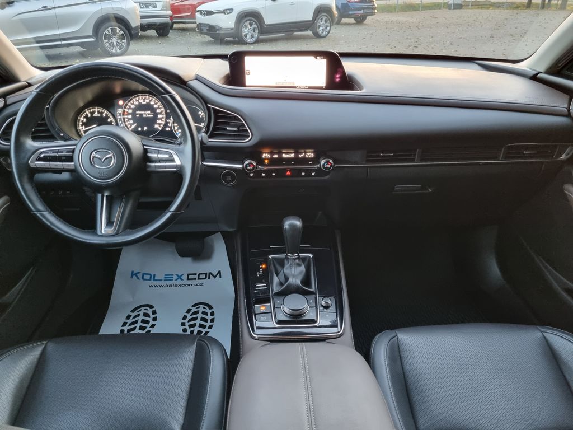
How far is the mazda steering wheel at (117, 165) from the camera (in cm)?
87.1
